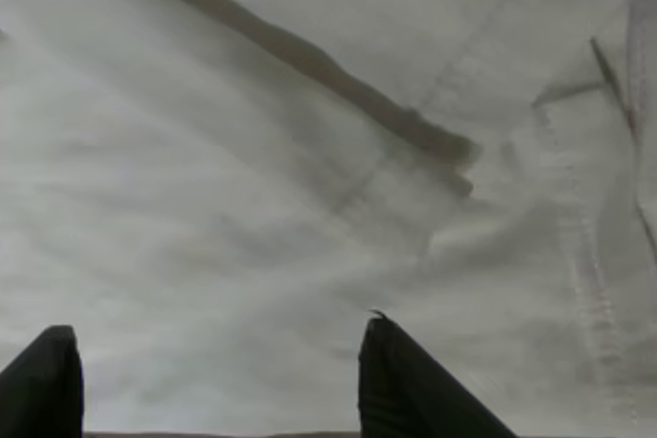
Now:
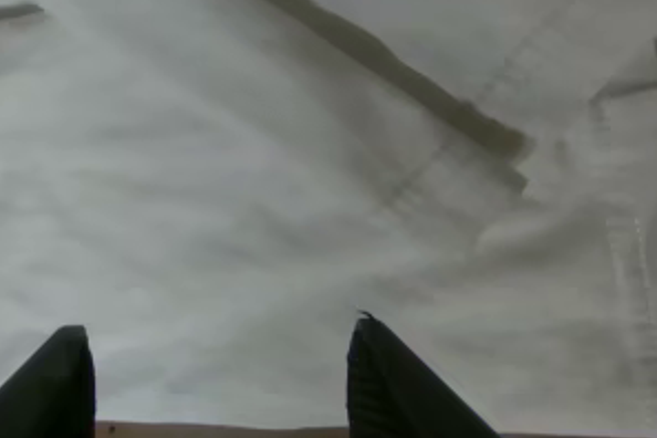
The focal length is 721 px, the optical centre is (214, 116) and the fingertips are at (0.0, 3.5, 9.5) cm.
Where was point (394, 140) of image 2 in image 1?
[341, 149]
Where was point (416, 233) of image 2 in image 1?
[367, 240]
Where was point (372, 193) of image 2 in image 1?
[322, 202]
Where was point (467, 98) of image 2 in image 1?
[411, 106]
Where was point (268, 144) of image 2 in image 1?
[223, 156]
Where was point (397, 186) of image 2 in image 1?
[345, 195]
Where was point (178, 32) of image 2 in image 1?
[127, 48]
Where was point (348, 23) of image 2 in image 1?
[291, 34]
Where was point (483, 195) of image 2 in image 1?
[428, 202]
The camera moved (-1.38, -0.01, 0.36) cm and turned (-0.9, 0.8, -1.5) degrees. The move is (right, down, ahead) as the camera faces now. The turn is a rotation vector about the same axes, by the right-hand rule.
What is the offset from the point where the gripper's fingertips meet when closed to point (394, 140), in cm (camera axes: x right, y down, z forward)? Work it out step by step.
Match in image 1: (341, 149)
Lens distortion: small
Without the rotation = (341, 149) rotated by (0.9, -0.8, 1.5) degrees = (330, 141)
Disparity in x = 330 - 394 = -64 px
Pixels from centre = 330 - 214 = 116 px
Depth = (focal length * move right - pixels from centre * move ahead) / disparity = (721 * (-1.38) - 116 * 0.36) / (-64) = (-994.98 - 41.76) / (-64) = -1036.74 / (-64) = 16.2 cm
Right of the camera = (x - centre x) * depth / focal length = (394 - 214) * 16.2 / 721 = 4.0 cm
Down from the camera = (y - centre y) * depth / focal length = (140 - 116) * 16.2 / 721 = 0.5 cm
Offset = (right, down, depth) - fingertips = (4.0, 0.5, 16.2) - (0.0, 3.5, 9.5) = (4.0, -3.0, 6.7) cm
Between the fingers? no
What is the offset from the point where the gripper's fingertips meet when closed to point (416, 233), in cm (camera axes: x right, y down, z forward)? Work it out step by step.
Match in image 1: (367, 240)
Lens distortion: small
Without the rotation = (367, 240) rotated by (0.9, -0.8, 1.5) degrees = (353, 232)
Disparity in x = 353 - 416 = -63 px
Pixels from centre = 353 - 214 = 139 px
Depth = (focal length * move right - pixels from centre * move ahead) / disparity = (721 * (-1.38) - 139 * 0.36) / (-63) = (-994.98 - 50.04) / (-63) = -1045.02 / (-63) = 16.6 cm
Right of the camera = (x - centre x) * depth / focal length = (416 - 214) * 16.6 / 721 = 4.7 cm
Down from the camera = (y - centre y) * depth / focal length = (233 - 116) * 16.6 / 721 = 2.7 cm
Offset = (right, down, depth) - fingertips = (4.7, 2.7, 16.6) - (0.0, 3.5, 9.5) = (4.7, -0.8, 7.1) cm
Between the fingers? no
